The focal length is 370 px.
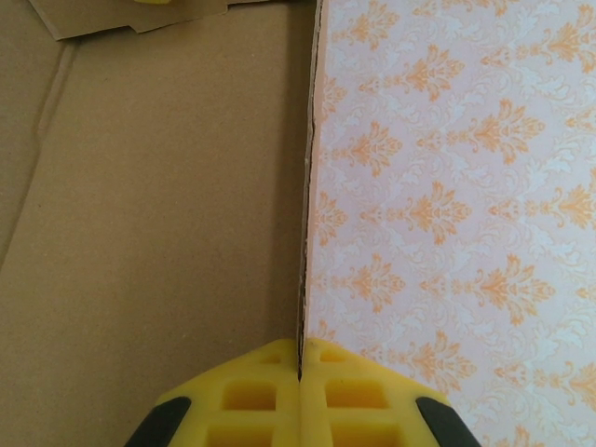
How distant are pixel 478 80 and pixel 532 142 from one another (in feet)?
0.259

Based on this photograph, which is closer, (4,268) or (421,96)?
(4,268)

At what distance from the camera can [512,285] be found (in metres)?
0.316

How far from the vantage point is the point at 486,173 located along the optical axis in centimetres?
33.5

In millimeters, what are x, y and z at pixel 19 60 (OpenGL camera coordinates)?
(-147, 83, -188)

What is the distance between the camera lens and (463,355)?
1.080 feet

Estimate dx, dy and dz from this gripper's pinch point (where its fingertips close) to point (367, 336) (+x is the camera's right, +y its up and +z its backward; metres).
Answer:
(0.067, -0.084, -0.280)

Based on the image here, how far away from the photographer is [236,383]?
0.072 m

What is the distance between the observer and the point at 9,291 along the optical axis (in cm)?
17.0

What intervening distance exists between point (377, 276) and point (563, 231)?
0.546 feet

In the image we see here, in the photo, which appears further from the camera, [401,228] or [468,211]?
[401,228]

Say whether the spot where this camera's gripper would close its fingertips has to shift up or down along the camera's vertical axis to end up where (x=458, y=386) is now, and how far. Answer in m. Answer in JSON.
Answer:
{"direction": "down", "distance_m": 0.115}

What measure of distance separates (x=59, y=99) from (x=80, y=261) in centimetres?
9.5

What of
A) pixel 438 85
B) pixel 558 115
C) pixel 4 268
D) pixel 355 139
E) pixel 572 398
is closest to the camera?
pixel 4 268

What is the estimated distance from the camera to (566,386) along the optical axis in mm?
290

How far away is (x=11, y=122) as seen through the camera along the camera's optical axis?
18.2 centimetres

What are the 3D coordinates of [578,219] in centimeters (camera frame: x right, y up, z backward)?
(22.9, 0.1, -29.8)

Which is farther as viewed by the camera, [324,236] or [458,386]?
[324,236]

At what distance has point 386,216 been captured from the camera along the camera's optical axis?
1.237 ft

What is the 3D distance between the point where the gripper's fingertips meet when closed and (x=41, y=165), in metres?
0.175

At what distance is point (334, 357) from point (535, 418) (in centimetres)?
31.5

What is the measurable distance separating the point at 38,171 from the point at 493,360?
1.189ft

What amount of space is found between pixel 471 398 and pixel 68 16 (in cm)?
40.7

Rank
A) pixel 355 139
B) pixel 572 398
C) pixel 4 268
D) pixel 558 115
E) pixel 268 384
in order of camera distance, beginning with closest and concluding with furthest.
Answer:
pixel 268 384, pixel 4 268, pixel 572 398, pixel 558 115, pixel 355 139

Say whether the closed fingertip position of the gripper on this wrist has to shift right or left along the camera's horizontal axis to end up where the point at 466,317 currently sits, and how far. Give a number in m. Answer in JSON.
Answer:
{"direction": "right", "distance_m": 0.150}

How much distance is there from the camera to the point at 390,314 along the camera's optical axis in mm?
365

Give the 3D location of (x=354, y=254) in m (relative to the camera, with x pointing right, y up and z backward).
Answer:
(0.056, -0.037, -0.389)
